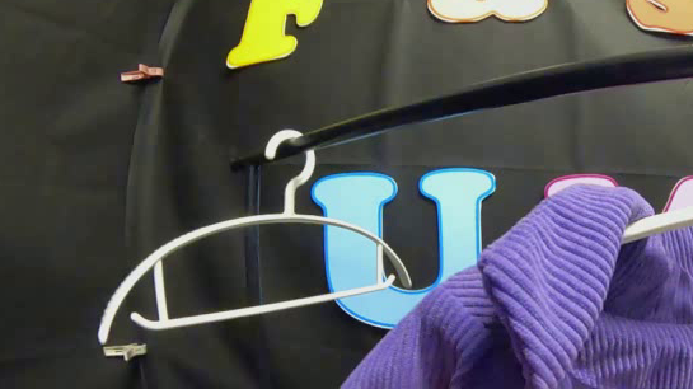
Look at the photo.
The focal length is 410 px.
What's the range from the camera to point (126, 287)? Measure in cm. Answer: 28.5 centimeters.
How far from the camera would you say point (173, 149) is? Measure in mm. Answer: 923 millimeters.
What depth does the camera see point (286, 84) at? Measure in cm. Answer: 82.0 centimeters.
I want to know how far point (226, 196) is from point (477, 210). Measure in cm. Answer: 51.8 centimeters.
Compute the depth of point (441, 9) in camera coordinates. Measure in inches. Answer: 28.7 inches.
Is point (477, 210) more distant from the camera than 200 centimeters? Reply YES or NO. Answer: NO.
